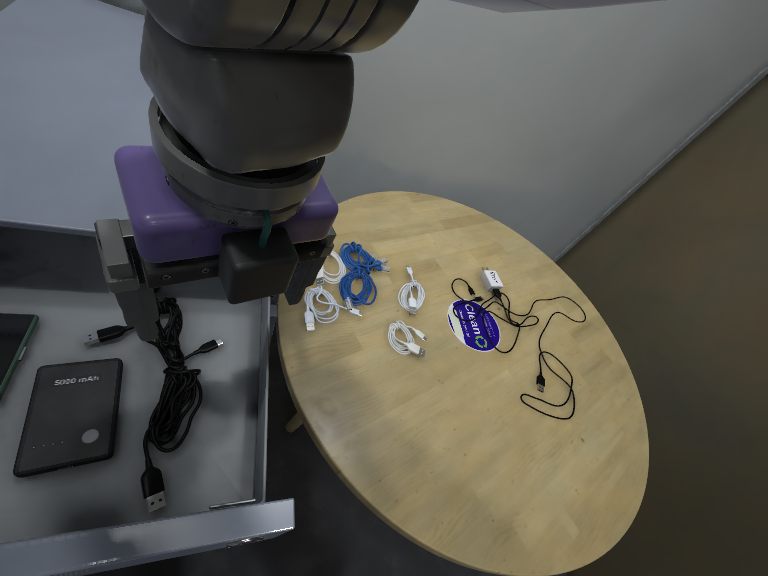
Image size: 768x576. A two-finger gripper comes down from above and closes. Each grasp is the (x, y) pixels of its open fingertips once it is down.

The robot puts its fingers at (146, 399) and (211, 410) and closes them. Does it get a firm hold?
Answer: Yes

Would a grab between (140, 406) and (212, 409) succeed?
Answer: Yes

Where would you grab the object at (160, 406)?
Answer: [[132, 433], [201, 435]]

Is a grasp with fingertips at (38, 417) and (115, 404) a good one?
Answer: No

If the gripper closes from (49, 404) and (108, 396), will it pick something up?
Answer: No

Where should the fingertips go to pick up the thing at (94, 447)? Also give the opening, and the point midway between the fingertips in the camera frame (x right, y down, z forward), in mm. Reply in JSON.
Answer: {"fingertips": [[12, 424], [134, 405]], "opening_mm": 86, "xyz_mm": [-284, 117, 314]}

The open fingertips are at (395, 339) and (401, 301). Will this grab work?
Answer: No

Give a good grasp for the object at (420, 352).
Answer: [[400, 357], [411, 323]]

